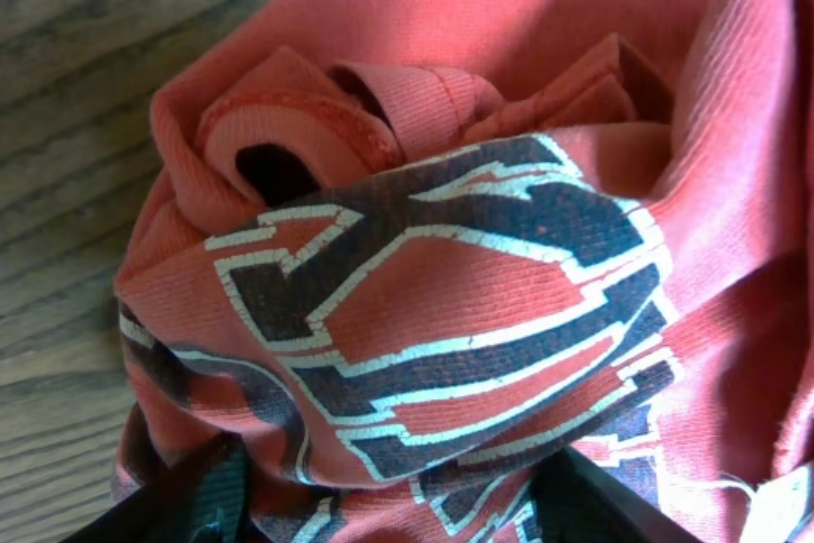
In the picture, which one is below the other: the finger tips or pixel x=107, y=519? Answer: Pixel x=107, y=519
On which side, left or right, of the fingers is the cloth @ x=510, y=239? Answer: Right
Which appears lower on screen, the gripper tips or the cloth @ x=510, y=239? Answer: The gripper tips
